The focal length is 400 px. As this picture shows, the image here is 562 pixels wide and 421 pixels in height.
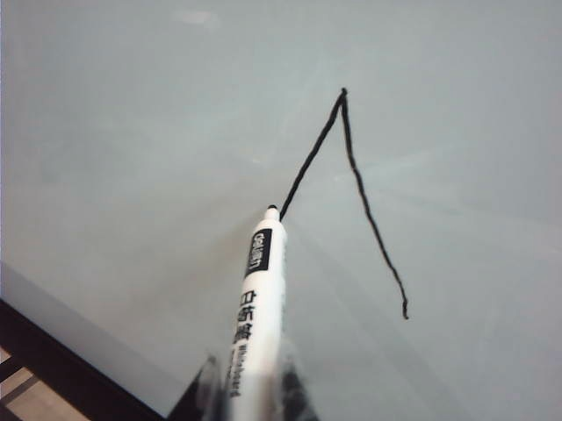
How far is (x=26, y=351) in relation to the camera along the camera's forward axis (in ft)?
1.38

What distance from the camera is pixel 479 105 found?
0.20m

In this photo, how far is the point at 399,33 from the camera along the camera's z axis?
0.683ft

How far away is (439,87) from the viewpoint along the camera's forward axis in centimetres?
20.4

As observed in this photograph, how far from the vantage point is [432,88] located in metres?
0.21

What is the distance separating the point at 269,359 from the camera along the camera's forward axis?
0.10 metres

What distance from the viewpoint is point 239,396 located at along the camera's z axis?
0.09 m

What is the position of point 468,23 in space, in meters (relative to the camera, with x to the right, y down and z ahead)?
(0.089, -0.091, 0.195)

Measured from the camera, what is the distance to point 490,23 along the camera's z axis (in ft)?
0.63

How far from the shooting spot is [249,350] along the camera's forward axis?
0.333 ft

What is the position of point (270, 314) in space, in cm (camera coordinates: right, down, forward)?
(-0.5, 3.0, 11.4)

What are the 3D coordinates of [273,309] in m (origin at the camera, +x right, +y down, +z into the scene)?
(-0.004, 0.029, 0.116)
